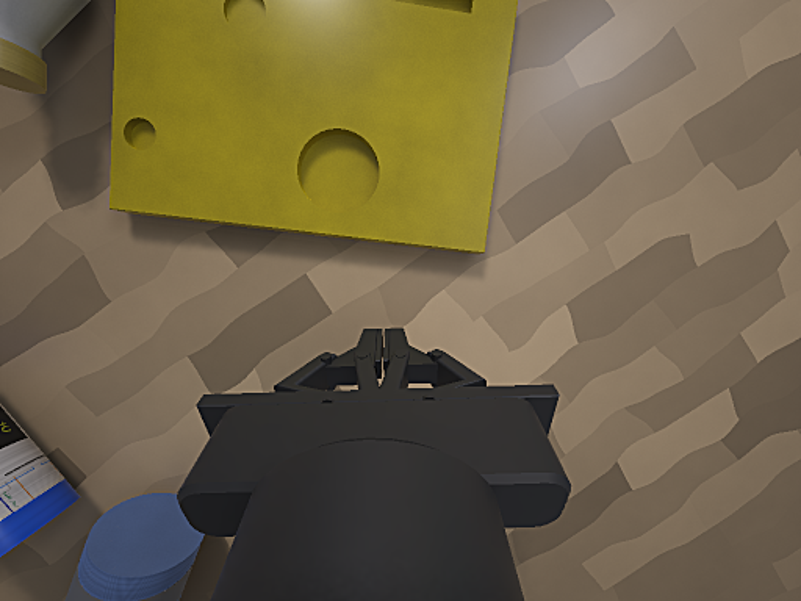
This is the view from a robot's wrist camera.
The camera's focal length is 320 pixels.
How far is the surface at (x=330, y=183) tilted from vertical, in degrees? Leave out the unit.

90

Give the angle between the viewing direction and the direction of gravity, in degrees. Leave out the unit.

6

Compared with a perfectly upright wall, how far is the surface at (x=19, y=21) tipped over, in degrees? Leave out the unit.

18

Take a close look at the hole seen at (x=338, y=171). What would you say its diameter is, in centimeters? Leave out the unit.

4.8

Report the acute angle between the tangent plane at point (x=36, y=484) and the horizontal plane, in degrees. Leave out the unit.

85

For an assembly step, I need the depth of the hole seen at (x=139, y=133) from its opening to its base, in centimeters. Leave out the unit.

0.5

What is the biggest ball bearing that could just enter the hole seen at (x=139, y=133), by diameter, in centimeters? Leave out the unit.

1.7

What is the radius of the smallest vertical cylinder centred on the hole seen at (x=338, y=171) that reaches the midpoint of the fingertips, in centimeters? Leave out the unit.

9.4

